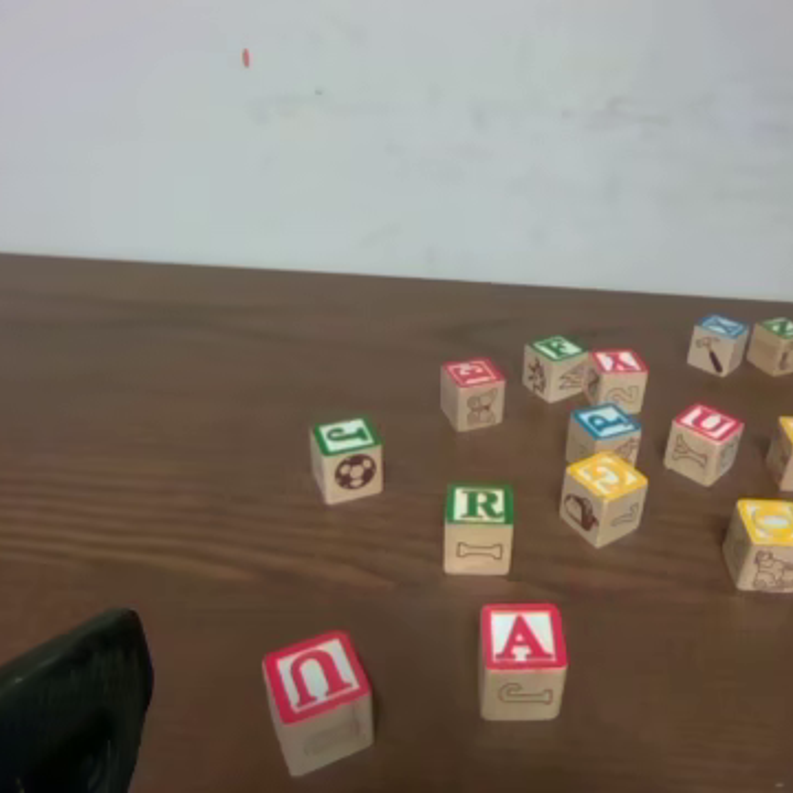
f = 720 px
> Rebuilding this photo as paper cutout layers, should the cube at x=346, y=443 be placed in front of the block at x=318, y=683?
no
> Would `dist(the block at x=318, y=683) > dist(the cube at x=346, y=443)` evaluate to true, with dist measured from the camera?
no
